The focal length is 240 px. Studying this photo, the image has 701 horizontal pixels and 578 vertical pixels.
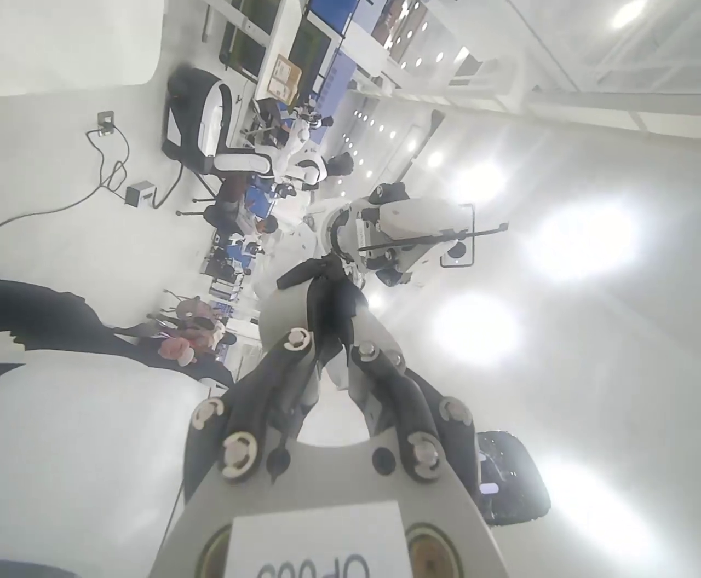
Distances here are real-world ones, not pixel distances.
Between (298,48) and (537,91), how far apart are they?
15.015 ft

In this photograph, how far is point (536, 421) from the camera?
3.023 metres

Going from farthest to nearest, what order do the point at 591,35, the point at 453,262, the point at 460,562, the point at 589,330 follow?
the point at 591,35 → the point at 589,330 → the point at 453,262 → the point at 460,562

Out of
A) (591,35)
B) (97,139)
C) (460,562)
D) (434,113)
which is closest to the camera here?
(460,562)

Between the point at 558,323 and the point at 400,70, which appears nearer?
the point at 558,323

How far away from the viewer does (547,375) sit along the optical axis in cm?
306.0

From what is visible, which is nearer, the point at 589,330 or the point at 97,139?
the point at 97,139

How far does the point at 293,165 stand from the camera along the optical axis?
2.014 m

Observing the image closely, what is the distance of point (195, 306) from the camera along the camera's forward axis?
3.745 meters

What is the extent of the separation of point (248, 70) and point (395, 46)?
5366 millimetres

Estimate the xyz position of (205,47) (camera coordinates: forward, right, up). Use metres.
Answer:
(1.807, -0.977, 1.768)

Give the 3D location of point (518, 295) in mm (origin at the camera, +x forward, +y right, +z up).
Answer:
(3578, 2652, -131)

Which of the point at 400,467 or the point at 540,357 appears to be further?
the point at 540,357

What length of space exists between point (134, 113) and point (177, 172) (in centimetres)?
90.1

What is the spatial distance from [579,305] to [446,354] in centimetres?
186.1

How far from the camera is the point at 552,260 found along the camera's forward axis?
133.29 inches

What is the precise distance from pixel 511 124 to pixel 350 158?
4247mm

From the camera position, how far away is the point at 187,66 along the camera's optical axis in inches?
67.31

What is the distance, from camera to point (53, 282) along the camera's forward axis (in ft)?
4.513

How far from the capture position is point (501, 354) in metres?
3.529

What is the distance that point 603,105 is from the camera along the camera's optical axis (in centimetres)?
352.6

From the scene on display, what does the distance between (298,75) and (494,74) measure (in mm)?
4842

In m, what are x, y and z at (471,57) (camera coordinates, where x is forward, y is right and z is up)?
(4.925, 2.713, 4.630)
